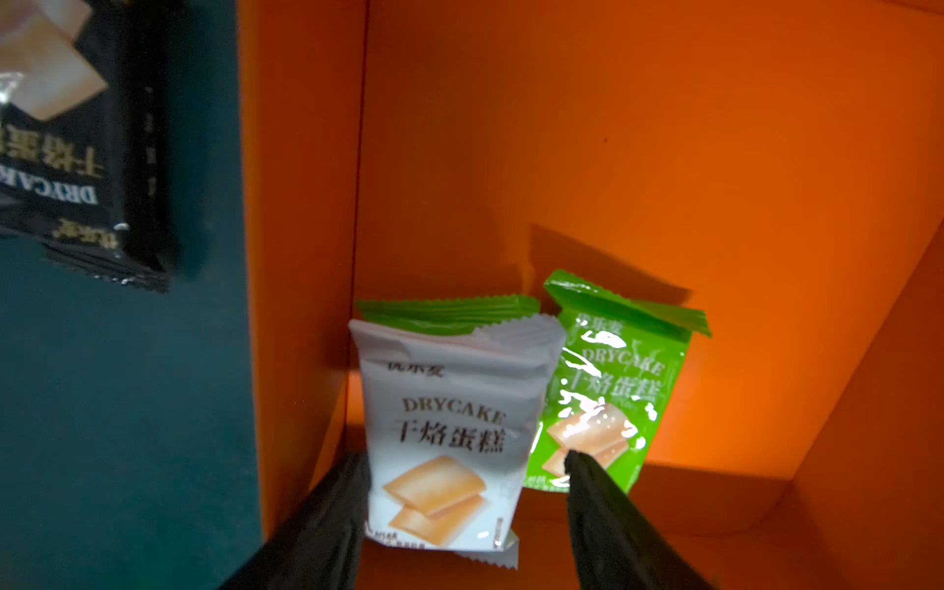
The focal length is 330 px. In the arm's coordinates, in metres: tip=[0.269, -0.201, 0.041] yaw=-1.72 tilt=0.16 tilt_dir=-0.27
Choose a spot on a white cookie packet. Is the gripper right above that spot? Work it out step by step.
White cookie packet: pixel (450, 435)
Where the gripper would land: (469, 475)
Gap right in the picture ≈ -0.004 m
Gap up in the picture ≈ 0.016 m
Picture right, in the arm's axes = (cos(yaw), sin(yaw)) = (cos(-1.72), sin(-1.72)) = (-0.149, -0.989)
Picture up, in the arm's axes = (-sin(yaw), cos(yaw)) = (0.989, -0.149)
Move = gap right · picture right + gap up · picture up = -0.004 · (-0.149, -0.989) + 0.016 · (0.989, -0.149) = (0.016, 0.002) m
New position = tip + move = (0.269, -0.201) + (0.016, 0.002) = (0.285, -0.199) m
Length of the move = √(0.016² + 0.002²) = 0.016 m
Lined up (within 0.02 m)? 0.016 < 0.02, so yes
